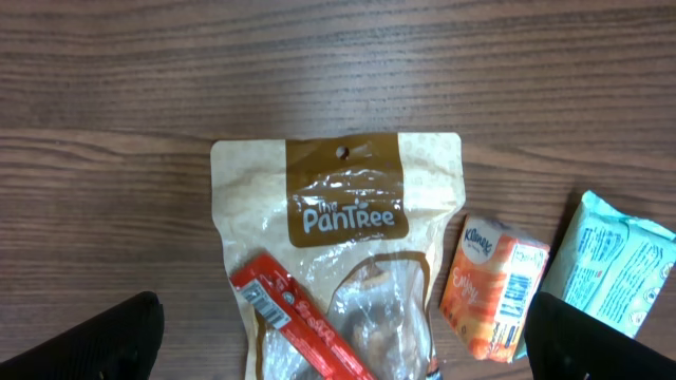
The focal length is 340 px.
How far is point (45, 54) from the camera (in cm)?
18.3
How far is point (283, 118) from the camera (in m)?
0.21
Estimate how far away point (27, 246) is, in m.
0.20
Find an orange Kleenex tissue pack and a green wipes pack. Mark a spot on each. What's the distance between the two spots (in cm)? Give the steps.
Orange Kleenex tissue pack: at (501, 258), depth ≈ 19.0 cm
Green wipes pack: at (606, 276), depth ≈ 23.1 cm
Gap across the image ≈ 9.4 cm
Depth gap = 23.1 − 19.0 = 4.1 cm
Total distance = √(gap across the image² + depth gap²) = √(9.4² + 4.1²) = 10.3 cm
